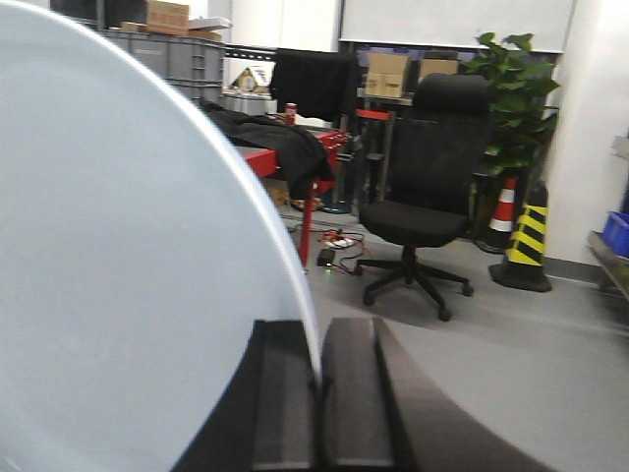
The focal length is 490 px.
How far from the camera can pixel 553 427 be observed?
5.600ft

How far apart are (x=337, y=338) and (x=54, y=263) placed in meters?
0.094

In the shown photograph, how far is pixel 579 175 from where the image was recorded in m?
2.890

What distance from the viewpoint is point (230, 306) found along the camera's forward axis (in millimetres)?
129

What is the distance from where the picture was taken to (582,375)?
2050 millimetres

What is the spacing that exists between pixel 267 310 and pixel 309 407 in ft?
0.127

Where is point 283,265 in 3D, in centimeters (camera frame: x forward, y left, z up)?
(11.3, 0.8, -1.1)

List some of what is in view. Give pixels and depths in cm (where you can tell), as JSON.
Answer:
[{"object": "plate", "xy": [118, 276], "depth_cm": 14.1}, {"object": "shelf", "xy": [611, 264]}]

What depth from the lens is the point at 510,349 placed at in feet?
7.192

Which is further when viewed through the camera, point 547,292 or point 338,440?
point 547,292

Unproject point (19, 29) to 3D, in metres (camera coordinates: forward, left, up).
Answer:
(0.124, 0.076, 0.048)

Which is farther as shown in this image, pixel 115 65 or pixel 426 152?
pixel 426 152

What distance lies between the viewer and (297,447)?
0.252 feet

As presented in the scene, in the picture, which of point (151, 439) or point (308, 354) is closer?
point (308, 354)

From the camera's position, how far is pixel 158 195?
0.128m

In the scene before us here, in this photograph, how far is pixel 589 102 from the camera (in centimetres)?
281.5

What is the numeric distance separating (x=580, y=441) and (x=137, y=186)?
1952 mm
